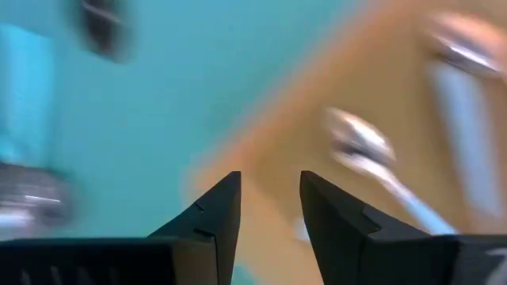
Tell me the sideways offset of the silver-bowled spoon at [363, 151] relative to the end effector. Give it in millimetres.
61 mm right

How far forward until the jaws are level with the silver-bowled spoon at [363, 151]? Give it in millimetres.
approx. 58 mm

